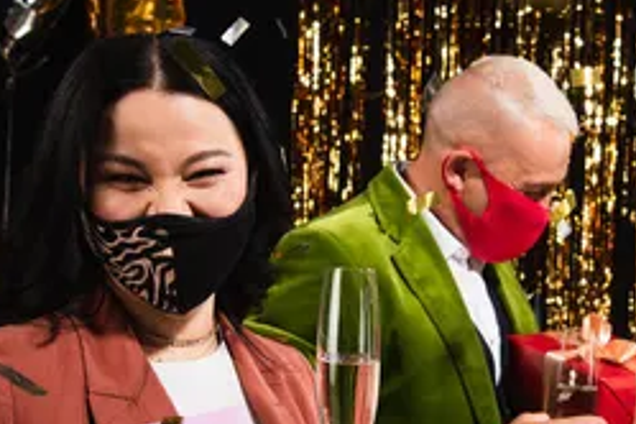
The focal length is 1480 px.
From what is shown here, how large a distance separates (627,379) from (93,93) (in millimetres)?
1105

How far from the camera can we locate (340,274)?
5.25 feet

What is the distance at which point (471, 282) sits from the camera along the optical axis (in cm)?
273

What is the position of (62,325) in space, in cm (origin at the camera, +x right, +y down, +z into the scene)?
(-27, 12, 159)

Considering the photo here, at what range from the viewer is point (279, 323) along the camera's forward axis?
95.7 inches

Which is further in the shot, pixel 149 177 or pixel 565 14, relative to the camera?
pixel 565 14

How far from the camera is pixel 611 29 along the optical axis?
15.6 feet

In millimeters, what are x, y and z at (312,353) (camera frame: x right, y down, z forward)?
(-8, 223, 2329)

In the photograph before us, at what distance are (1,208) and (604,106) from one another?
199 cm

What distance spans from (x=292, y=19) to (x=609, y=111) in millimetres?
1051

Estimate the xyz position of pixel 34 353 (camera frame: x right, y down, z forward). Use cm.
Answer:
(-28, 14, 152)

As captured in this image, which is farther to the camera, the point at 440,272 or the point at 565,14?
the point at 565,14

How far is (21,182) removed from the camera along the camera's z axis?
1.64 metres

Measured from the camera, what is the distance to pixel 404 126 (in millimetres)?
4755

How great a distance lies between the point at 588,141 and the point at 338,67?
84cm

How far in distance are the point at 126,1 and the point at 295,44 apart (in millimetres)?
930

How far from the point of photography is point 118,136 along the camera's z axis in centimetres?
160

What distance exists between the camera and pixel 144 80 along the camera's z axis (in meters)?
1.61

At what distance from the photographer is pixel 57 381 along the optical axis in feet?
4.96

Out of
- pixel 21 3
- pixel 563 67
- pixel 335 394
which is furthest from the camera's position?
pixel 563 67

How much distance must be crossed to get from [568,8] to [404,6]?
526mm

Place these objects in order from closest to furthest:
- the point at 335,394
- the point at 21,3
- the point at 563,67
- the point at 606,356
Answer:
the point at 335,394 → the point at 606,356 → the point at 21,3 → the point at 563,67

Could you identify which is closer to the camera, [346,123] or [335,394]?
[335,394]
